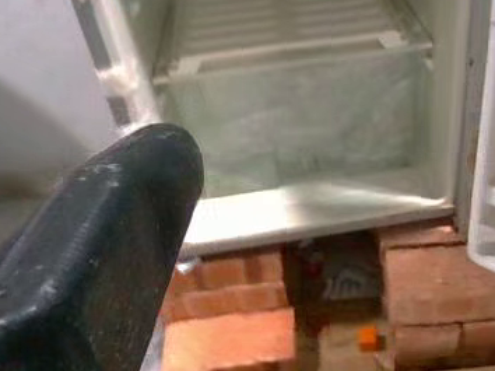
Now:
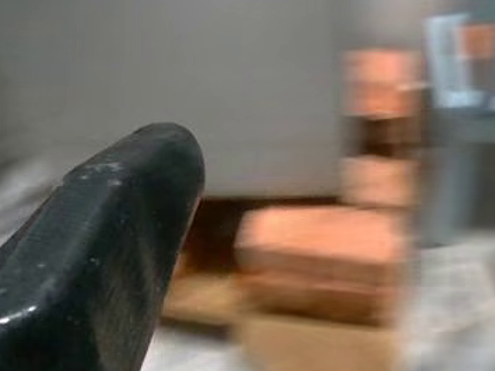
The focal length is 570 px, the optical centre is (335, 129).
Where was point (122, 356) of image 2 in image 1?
on the gripper
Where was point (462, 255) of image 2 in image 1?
out of view
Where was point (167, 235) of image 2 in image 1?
on the gripper
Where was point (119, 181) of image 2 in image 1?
on the gripper
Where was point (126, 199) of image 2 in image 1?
on the gripper
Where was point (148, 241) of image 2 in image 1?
on the gripper
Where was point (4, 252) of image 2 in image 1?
on the gripper
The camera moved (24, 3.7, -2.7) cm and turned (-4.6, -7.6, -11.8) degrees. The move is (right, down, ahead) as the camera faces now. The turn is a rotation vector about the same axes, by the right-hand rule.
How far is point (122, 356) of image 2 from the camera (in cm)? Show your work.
In image 1: it moves with the camera, so can't triangulate
Depth by eye ≈ 7.0 cm
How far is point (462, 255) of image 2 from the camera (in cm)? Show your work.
In image 1: out of view, so can't triangulate
Depth by eye ≈ 94.3 cm
